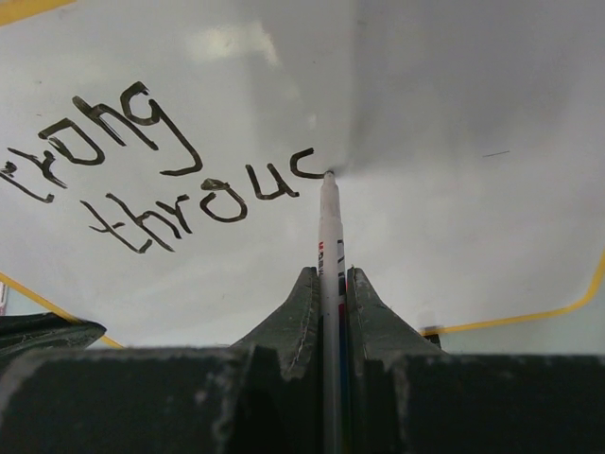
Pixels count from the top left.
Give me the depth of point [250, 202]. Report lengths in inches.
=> ~7.8 in
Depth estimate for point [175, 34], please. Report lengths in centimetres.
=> ~13.8 cm
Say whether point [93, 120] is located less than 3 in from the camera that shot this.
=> No
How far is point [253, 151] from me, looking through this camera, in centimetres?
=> ~17.4 cm
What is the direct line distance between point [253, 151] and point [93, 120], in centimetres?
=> ~6.2 cm
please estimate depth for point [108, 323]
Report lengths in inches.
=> ~11.5 in
